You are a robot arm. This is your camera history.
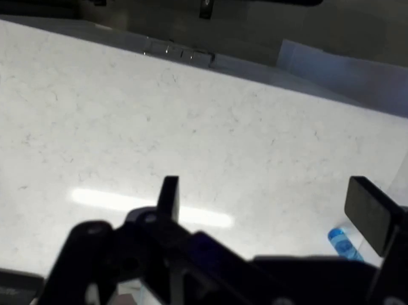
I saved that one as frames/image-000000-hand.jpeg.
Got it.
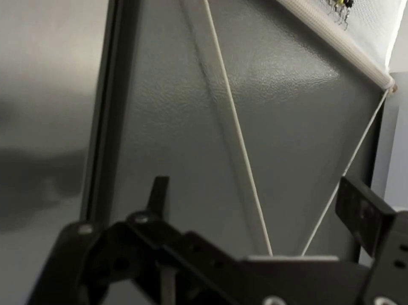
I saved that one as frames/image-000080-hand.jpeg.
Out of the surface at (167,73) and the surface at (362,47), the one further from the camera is the surface at (362,47).
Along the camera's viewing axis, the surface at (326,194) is 33.2 centimetres out.
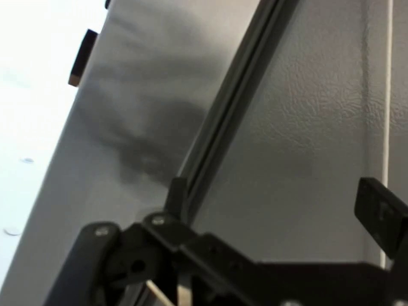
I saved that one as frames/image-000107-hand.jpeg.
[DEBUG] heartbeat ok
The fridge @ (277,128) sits 18.0 centimetres from the camera.
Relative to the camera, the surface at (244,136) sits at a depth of 18.0 centimetres.
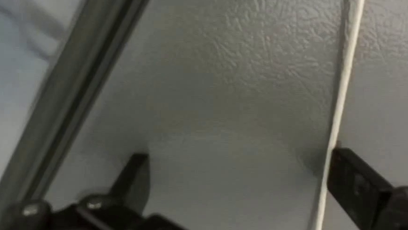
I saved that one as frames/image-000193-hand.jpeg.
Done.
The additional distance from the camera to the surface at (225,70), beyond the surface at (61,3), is 2.4 centimetres.
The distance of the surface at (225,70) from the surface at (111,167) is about 6.5 centimetres.
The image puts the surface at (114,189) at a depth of 11.9 centimetres.
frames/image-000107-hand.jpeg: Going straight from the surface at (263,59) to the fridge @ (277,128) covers 3.9 centimetres.
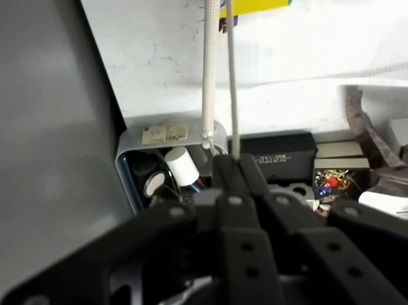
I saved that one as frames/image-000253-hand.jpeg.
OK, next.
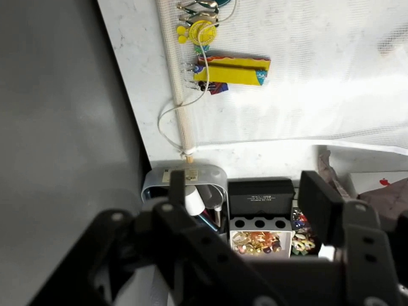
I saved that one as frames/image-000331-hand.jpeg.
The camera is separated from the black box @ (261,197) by 56.8 centimetres.
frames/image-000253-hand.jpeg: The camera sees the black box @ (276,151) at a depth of 58.5 centimetres.
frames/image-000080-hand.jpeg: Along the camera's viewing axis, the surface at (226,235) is 24.1 centimetres out.
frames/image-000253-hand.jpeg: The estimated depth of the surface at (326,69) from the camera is 52.8 centimetres.
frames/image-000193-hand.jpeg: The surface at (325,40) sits 14.4 centimetres from the camera.
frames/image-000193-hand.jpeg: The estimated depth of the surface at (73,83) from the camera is 13.7 centimetres.
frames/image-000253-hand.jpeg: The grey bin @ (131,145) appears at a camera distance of 56.9 centimetres.
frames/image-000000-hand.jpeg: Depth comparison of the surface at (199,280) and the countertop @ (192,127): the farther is the countertop @ (192,127).
